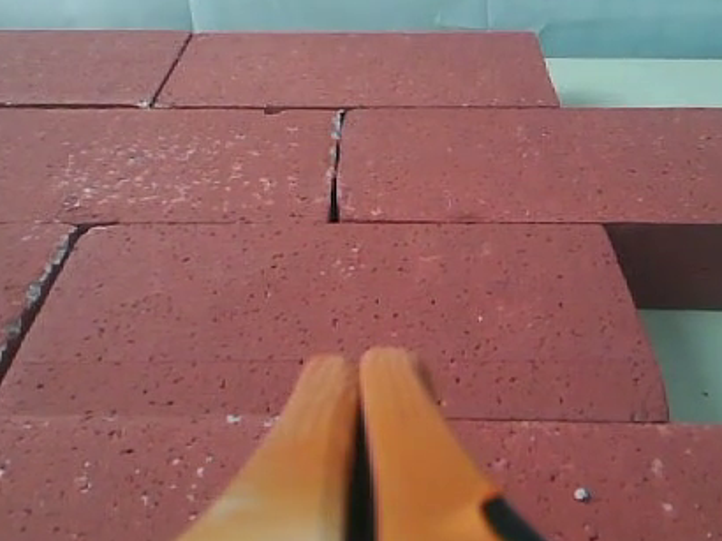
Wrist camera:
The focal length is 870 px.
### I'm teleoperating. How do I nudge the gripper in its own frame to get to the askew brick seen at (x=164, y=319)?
Move the gripper 7.7 cm to the left, 9.6 cm down and 20.1 cm forward.

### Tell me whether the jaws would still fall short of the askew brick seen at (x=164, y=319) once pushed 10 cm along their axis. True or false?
true

